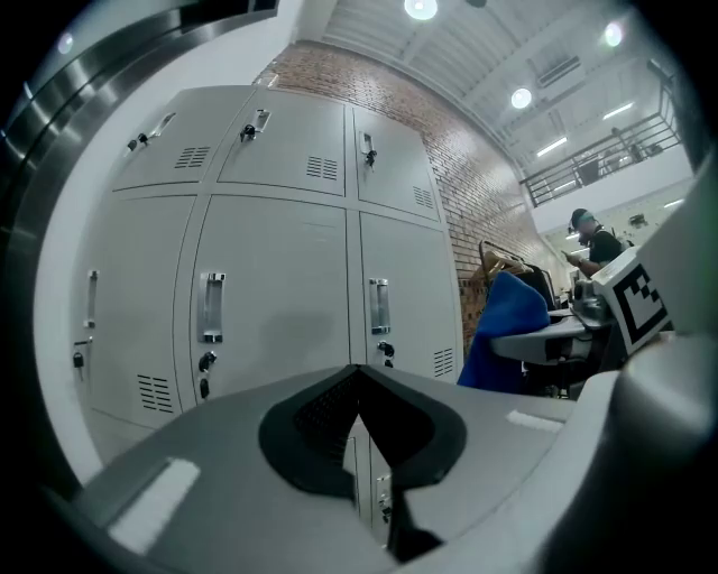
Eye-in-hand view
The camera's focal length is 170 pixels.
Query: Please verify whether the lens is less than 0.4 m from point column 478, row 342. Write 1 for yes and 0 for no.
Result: 1
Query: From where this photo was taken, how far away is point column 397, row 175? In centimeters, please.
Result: 42.5
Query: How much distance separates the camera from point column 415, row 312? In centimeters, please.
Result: 35.7
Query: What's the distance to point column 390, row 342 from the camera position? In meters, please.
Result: 0.320
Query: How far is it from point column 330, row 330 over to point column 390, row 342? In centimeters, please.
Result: 12.4
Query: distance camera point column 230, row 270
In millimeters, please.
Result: 229
